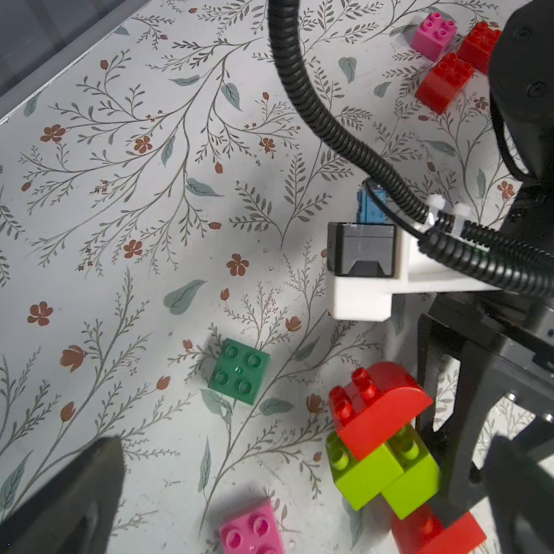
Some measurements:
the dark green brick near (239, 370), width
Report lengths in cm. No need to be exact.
Around 3 cm across.
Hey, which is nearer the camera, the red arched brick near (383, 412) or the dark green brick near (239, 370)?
The red arched brick, it seems.
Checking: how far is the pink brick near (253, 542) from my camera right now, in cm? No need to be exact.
21 cm or so.
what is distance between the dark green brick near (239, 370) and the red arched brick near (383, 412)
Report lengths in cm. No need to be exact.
They're about 10 cm apart.
